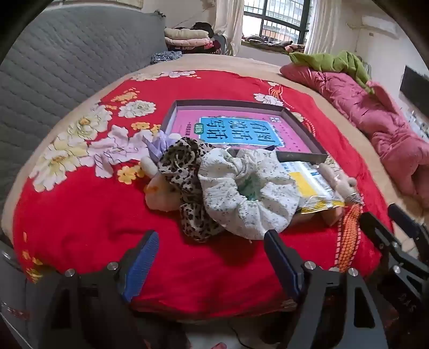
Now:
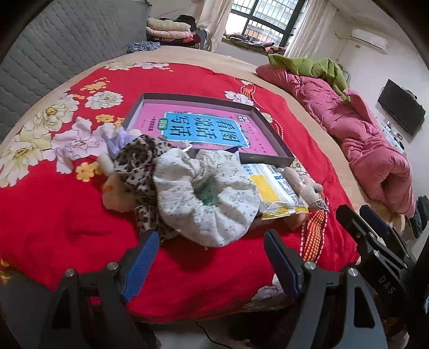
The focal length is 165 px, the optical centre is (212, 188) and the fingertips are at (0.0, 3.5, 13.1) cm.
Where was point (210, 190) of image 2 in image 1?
[252, 186]
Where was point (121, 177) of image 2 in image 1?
[166, 177]
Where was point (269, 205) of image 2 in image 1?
[308, 199]
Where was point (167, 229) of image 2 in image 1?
[212, 225]
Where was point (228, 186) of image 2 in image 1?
[269, 181]
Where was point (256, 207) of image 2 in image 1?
[297, 200]
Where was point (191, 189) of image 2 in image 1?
[235, 185]
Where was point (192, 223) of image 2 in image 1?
[237, 217]
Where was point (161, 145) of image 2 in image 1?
[203, 146]
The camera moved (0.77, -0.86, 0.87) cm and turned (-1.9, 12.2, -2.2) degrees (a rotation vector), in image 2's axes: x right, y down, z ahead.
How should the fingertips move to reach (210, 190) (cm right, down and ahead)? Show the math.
Match in image 1: (252, 186)
Lens distortion: small
Without the rotation = (252, 186) rotated by (1.9, -12.2, 2.2) degrees = (216, 181)
Disparity in y = 181 − 190 = -9 px, too small to triangulate
Estimated depth ≈ 16.4 cm
Right of the camera = (x − centre x) × depth ÷ focal length = (210 − 212) × 16.4 ÷ 165 = -0.2 cm
Down from the camera = (y − centre y) × depth ÷ focal length = (190 − 188) × 16.4 ÷ 165 = 0.2 cm
From the fingertips = (right, down, depth) − fingertips = (-0.2, 0.2, 16.4) − (0.0, 3.5, 13.1) = (-0.2, -3.3, 3.3) cm
Between the fingers? no
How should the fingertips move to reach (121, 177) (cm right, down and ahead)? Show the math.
Match in image 1: (166, 177)
Lens distortion: too large to triangulate
Estimated depth ≈ 14.8 cm
Right of the camera ≈ -9.2 cm
Down from the camera ≈ -1.1 cm
From the fingertips = (right, down, depth) − fingertips = (-9.2, -1.1, 14.8) − (0.0, 3.5, 13.1) = (-9.2, -4.6, 1.7) cm
Between the fingers? no
